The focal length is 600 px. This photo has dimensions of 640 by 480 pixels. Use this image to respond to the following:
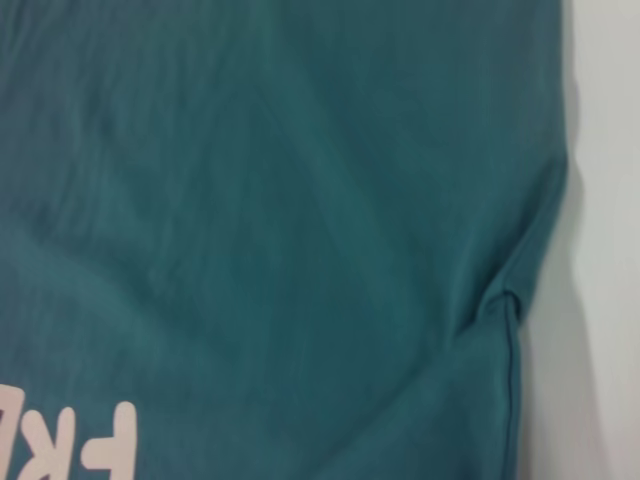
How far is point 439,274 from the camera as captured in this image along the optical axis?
22.2 cm

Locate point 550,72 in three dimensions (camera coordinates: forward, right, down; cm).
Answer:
(23.2, 8.5, -6.4)

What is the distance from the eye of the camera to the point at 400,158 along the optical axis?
24.6cm

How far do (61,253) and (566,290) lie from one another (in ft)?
0.800

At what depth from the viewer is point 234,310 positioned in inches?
10.11

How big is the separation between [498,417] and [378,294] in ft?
0.199

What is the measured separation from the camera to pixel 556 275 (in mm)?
208

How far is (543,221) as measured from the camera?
213 millimetres

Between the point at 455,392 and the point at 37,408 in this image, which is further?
the point at 37,408

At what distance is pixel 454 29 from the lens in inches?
10.09

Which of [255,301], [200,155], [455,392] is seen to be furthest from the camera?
[200,155]

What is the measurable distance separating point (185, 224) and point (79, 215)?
7.2 centimetres

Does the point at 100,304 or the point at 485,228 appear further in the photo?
the point at 100,304

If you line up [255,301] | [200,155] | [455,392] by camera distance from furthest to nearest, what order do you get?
[200,155] → [255,301] → [455,392]

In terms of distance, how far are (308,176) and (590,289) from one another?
0.398 ft

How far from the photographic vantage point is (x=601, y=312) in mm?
198

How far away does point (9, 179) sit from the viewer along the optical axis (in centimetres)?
35.5

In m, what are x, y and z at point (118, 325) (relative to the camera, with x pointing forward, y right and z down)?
(0.283, -0.097, 0.039)

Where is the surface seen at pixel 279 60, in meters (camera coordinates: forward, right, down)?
(0.294, -0.023, -0.088)

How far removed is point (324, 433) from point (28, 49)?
32.1cm

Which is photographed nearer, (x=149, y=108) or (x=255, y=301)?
(x=255, y=301)

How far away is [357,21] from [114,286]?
0.169m

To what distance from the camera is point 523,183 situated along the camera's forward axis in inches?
8.67
